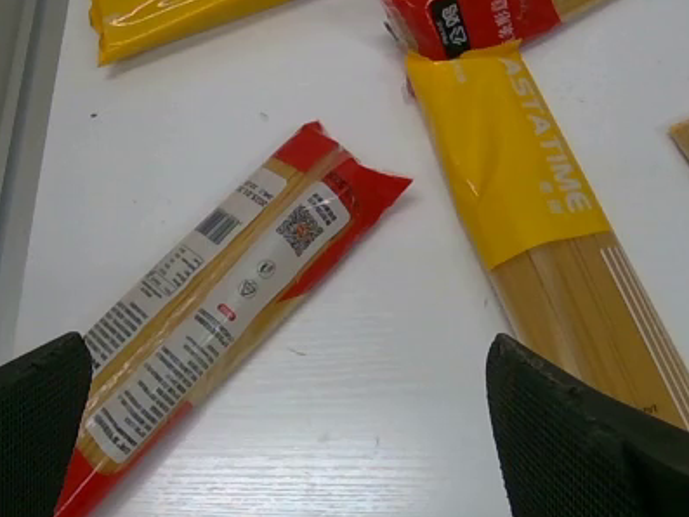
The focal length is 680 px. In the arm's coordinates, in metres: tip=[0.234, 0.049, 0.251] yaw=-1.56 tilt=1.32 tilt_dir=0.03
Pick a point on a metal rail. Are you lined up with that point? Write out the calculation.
Metal rail: pixel (16, 106)
Spot straight below the gripper: (332, 486)
Offset right in the picture ≈ -0.233 m
Offset up in the picture ≈ 0.270 m
Picture right, in the arm's axes = (cos(yaw), sin(yaw)) = (cos(-1.56), sin(-1.56)) = (0.011, -1.000)
Picture up, in the arm's axes = (-sin(yaw), cos(yaw)) = (1.000, 0.011)
Move = offset right × picture right + offset up × picture up = -0.233 × (0.011, -1.000) + 0.270 × (1.000, 0.011) = (0.267, 0.236) m
Goal = tip + move = (0.234, 0.049) + (0.267, 0.236) = (0.501, 0.285) m
Distance to move = √(0.267² + 0.236²) = 0.356 m
Lined up (within 0.02 m)? 0.356 ≥ 0.02, so no
